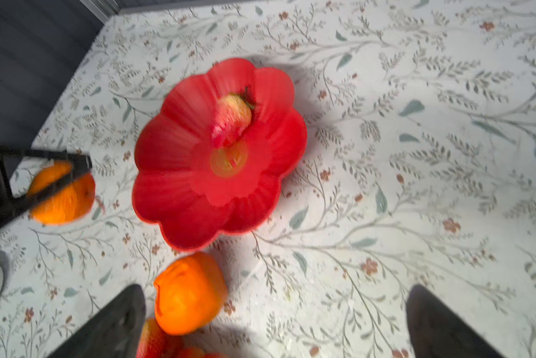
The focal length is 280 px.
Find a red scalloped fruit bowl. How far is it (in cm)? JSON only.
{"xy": [201, 201], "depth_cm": 38.1}
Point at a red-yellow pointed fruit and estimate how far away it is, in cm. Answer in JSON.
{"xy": [152, 336], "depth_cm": 26.8}
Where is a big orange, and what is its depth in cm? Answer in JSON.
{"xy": [190, 286], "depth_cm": 27.5}
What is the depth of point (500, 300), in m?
0.24
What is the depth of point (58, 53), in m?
0.66
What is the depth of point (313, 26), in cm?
45.5
